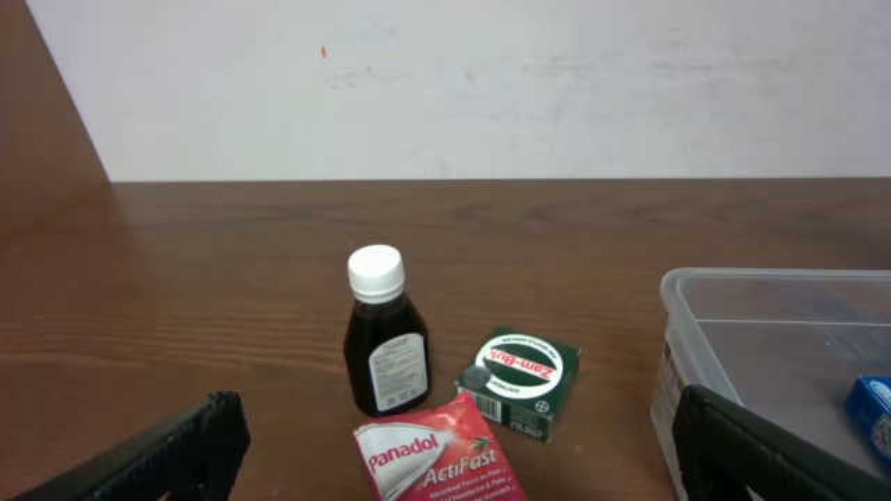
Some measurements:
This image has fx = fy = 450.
Question: If you sort the blue packet at (868, 404) and the white cap at (376, 270) by negative x ascending, which is at index 0, the blue packet at (868, 404) or the white cap at (376, 270)?
A: the blue packet B: the white cap
Answer: A: the blue packet

Question: To tow the blue packet at (868, 404) toward the nearer side edge of the picture, do you pull it right?
A: yes B: no
Answer: A: yes

Question: If someone subtracted the length of the white cap at (376, 270) from the length of the green Zam-Buk box at (518, 377) and got a positive number, did they make an error?
A: yes B: no
Answer: B: no

Question: If a horizontal line swept up the image from its bottom edge, which would it touch first, the blue packet at (868, 404) or the white cap at (376, 270)?
A: the blue packet B: the white cap
Answer: A: the blue packet

